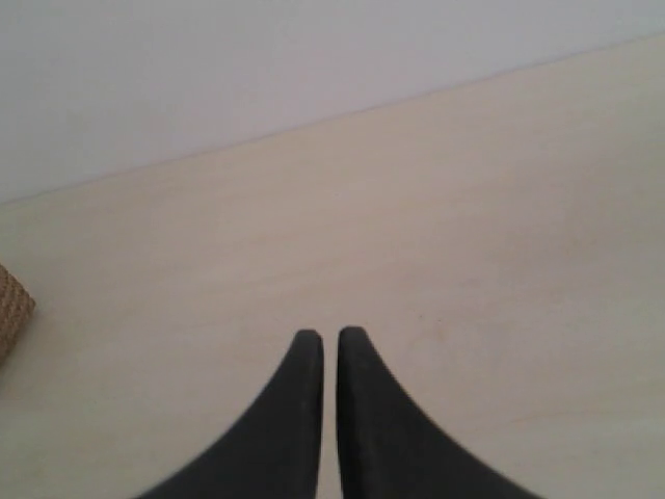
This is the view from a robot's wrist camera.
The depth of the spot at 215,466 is 6.6cm.
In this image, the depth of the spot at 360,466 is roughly 6.7cm.
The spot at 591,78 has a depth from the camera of 56.2cm.
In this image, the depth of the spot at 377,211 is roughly 47.8cm.
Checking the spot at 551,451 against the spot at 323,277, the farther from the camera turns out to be the spot at 323,277.
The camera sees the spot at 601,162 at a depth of 43.9cm.
